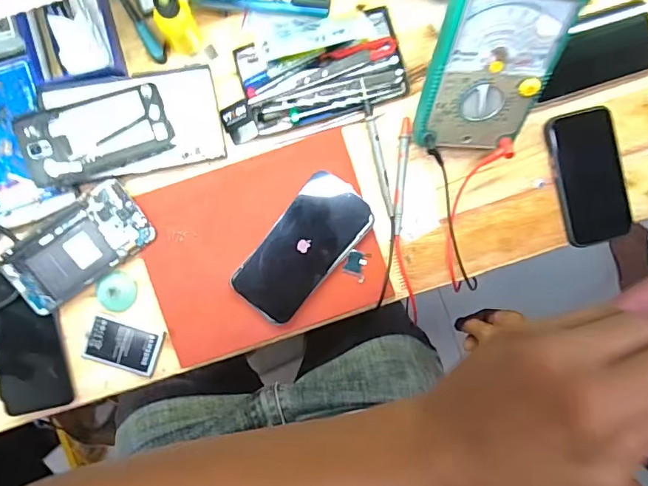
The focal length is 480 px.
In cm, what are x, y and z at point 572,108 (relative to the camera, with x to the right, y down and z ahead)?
(27.7, -15.1, 55.0)

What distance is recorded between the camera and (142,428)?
0.54 meters

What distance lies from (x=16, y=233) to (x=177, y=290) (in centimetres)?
18.0

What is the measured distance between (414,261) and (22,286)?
422 mm

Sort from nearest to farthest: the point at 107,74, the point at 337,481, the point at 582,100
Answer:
the point at 337,481 → the point at 107,74 → the point at 582,100

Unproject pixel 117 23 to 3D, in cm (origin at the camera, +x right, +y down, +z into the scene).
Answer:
(-22.6, -24.0, 51.6)

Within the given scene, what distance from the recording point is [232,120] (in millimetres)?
516

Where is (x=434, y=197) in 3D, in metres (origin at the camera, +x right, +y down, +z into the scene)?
(0.123, -0.051, 0.540)

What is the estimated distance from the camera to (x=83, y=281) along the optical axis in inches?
19.89

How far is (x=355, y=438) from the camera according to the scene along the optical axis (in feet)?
0.77

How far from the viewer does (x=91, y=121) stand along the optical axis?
0.49 meters

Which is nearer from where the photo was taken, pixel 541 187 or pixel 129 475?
pixel 129 475

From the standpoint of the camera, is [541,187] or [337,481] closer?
[337,481]

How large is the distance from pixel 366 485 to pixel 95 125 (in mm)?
436

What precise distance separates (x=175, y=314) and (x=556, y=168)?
1.501 feet

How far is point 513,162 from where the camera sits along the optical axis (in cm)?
55.8

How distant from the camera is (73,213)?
1.630 ft

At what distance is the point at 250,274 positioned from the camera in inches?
20.38

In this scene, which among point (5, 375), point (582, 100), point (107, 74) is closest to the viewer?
point (107, 74)

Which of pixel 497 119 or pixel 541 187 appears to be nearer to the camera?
pixel 497 119

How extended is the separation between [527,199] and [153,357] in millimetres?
457

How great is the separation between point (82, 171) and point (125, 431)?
30.5 cm

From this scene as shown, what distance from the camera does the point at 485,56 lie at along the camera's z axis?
445 mm
